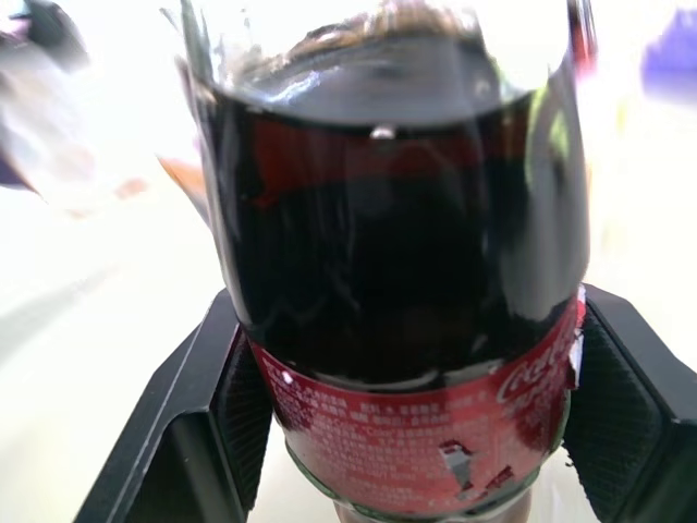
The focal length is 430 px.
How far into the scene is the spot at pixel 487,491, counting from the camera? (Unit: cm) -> Depth: 6.3 centimetres.
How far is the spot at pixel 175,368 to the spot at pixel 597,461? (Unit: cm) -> It's about 6.5 centimetres.
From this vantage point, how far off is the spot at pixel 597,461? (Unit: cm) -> It's roughly 6.5 centimetres from the lens.
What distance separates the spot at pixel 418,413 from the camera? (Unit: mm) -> Looks like 54 millimetres.
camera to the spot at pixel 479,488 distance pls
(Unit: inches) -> 2.4 inches or so.
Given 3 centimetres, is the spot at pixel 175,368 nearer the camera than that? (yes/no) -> no
